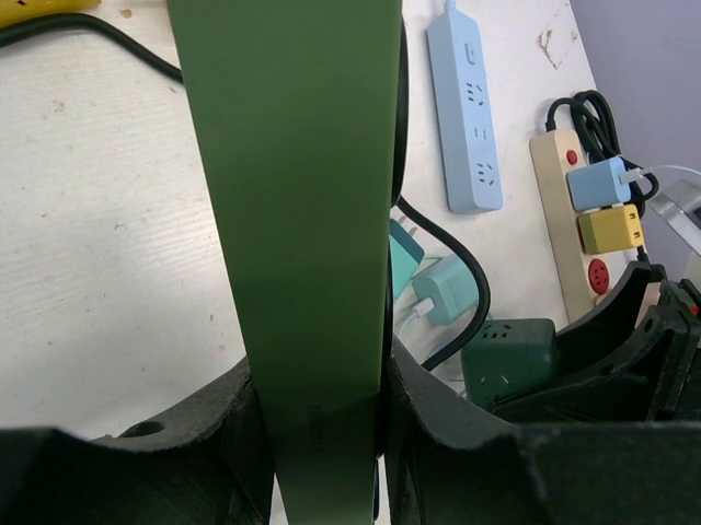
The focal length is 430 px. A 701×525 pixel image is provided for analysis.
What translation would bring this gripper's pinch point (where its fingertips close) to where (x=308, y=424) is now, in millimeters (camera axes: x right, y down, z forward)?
(-3, 13, -48)

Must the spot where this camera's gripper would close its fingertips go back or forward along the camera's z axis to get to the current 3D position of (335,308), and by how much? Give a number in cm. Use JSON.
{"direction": "back", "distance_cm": 6.6}

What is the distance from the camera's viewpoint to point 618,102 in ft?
1.92

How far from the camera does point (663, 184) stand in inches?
22.81

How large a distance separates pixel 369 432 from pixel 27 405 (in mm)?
185

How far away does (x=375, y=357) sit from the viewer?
0.09 meters

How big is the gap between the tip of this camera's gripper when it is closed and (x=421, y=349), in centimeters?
19.7

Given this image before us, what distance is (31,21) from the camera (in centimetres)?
21.1

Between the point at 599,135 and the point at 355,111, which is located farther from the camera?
the point at 599,135

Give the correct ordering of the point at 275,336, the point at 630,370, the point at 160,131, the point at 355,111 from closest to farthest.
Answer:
the point at 355,111 < the point at 275,336 < the point at 630,370 < the point at 160,131

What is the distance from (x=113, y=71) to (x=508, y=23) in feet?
1.31

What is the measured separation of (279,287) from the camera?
77 millimetres

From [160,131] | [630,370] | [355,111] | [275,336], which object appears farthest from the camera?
[160,131]

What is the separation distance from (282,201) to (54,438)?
43 millimetres

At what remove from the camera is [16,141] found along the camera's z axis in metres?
0.21

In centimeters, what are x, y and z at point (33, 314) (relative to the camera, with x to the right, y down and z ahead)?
(-15.6, 2.3, 20.3)

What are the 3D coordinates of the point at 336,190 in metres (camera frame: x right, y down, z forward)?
(-0.003, -0.012, 0.067)

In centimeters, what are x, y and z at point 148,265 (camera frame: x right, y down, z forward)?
(-11.5, 0.0, 23.4)

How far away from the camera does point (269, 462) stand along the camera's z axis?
0.11 meters

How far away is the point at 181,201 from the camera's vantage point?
247 millimetres

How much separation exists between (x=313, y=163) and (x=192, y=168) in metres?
0.21

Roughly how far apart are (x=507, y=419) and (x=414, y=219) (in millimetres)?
161

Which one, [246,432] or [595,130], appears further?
[595,130]

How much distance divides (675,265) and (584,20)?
1.196ft

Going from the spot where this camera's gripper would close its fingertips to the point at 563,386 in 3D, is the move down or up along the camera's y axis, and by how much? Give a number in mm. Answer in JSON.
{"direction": "down", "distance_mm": 47}

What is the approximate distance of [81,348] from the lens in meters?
0.21

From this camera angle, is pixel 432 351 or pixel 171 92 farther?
pixel 432 351
